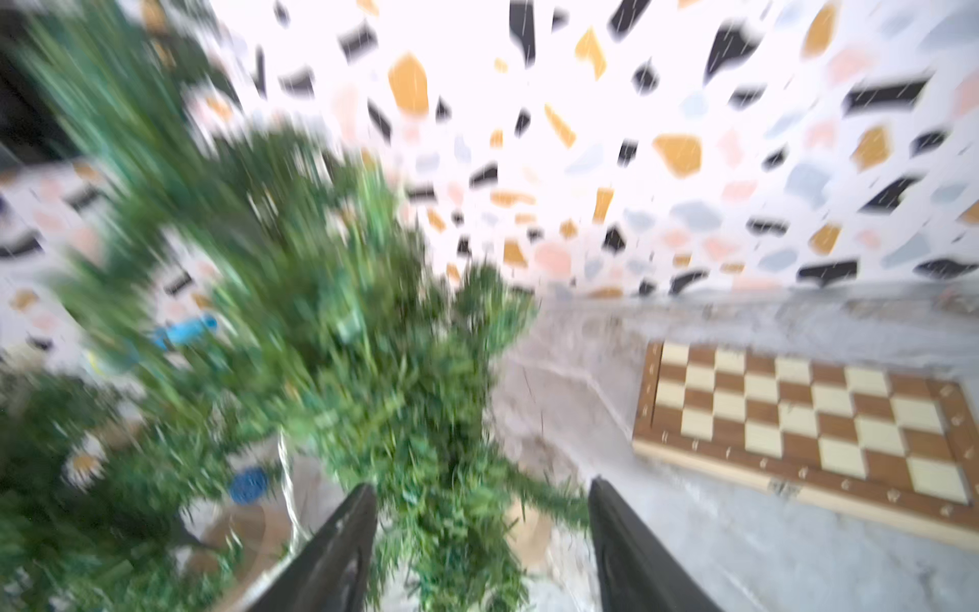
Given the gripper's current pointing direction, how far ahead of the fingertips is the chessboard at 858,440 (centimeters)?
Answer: 14.9cm
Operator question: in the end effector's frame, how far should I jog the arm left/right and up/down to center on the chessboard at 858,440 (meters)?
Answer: right 0.314m / down 0.136m
